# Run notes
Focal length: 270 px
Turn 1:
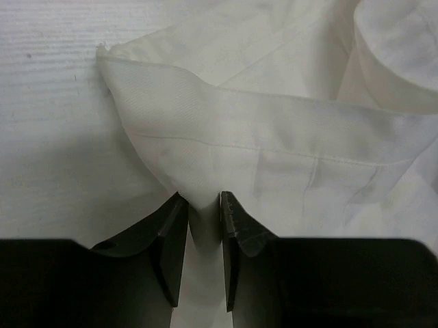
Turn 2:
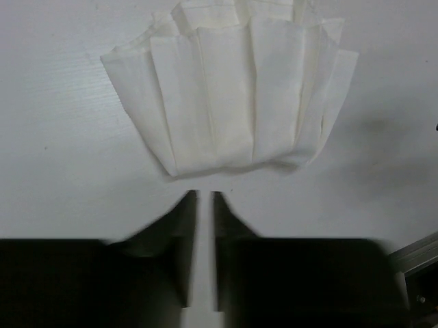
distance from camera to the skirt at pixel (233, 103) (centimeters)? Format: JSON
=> {"result_cm": 29.2}
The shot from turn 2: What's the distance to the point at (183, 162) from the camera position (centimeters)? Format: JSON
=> {"result_cm": 30.9}
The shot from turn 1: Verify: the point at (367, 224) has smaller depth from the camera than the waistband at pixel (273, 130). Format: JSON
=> {"result": false}
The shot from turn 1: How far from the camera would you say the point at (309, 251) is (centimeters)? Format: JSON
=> {"result_cm": 3.3}
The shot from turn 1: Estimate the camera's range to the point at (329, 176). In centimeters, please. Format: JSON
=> {"result_cm": 20.7}
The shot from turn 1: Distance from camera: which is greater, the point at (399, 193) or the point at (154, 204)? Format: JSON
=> {"result": "point at (399, 193)"}
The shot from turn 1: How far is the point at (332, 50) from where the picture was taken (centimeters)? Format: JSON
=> {"result_cm": 20.3}
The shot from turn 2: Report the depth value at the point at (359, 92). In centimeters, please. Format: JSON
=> {"result_cm": 41.0}
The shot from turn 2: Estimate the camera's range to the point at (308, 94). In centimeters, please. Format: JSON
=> {"result_cm": 31.5}
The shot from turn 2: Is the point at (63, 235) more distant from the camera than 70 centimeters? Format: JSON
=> {"result": false}
